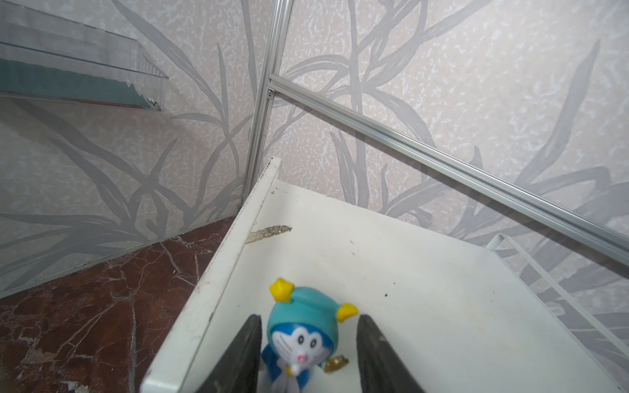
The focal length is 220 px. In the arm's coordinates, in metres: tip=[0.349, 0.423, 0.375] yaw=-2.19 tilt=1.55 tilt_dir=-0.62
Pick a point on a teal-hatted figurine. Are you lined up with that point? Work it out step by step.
Teal-hatted figurine: at (303, 327)
Going straight down, the gripper lands at: (304, 324)
Error right in the image ~ -0.003 m
Error up in the image ~ -0.010 m
Image right, in the arm's axes = (cos(yaw), sin(yaw)) = (cos(-2.19), sin(-2.19)) = (-0.580, -0.814)
Image up, in the arm's axes = (-sin(yaw), cos(yaw)) = (0.814, -0.580)
Move = error right * image right + error up * image up = -0.003 * (-0.580, -0.814) + (-0.010) * (0.814, -0.580) = (-0.006, 0.008) m
New position = tip + move = (0.349, 0.423) + (-0.006, 0.008) = (0.343, 0.431) m
Length of the move = sqrt((-0.006)**2 + 0.008**2) = 0.010 m
Lined up (within 0.02 m)? 0.010 < 0.02, so yes
